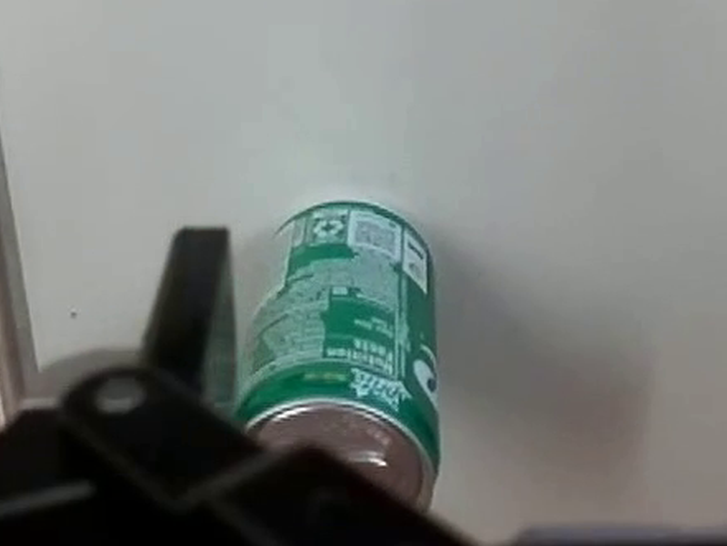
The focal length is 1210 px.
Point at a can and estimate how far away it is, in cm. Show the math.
Location: (343, 315)
Opposite edges: (256, 312), (437, 367)
Apparent size = √((437 - 256)² + (367 - 312)²) = 189 px
Physical size ≈ 5.4 cm
Distance from the camera = focal length · physical size / apparent size = 1210 · 5.4 / 189 = 34.6 cm
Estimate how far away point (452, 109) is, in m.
0.375
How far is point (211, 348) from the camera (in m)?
0.132
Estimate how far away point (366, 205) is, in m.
0.392
